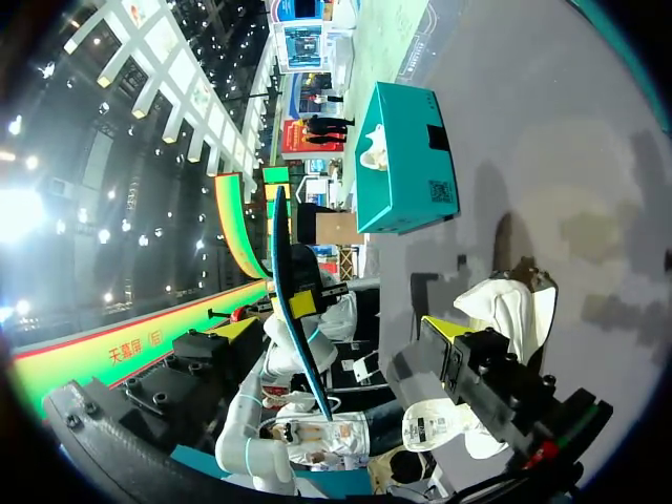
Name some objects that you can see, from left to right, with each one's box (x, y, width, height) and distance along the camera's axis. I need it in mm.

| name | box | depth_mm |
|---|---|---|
| brown cardboard box | [316, 213, 48, 32] | 5128 |
| teal storage box | [355, 82, 104, 151] | 370 |

